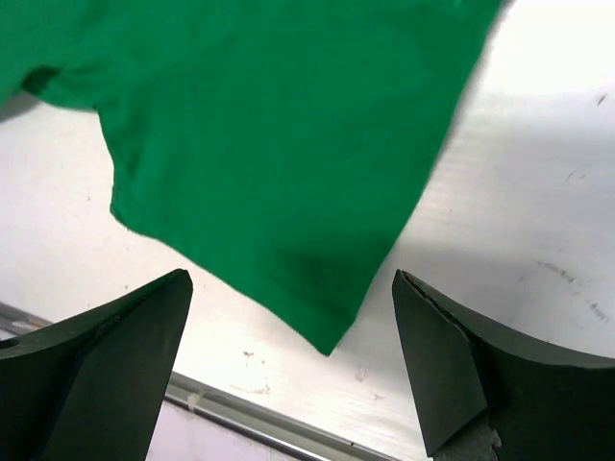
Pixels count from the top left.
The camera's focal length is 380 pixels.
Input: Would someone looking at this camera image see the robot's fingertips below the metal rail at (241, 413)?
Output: No.
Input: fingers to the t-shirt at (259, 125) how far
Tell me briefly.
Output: The t-shirt at (259, 125) lies roughly 8.2 centimeters from the fingertips.
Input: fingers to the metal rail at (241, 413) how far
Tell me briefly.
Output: The metal rail at (241, 413) lies roughly 17.7 centimeters from the fingertips.
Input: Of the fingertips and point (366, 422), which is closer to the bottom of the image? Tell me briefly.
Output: Point (366, 422) is nearer the bottom of the image than the fingertips.
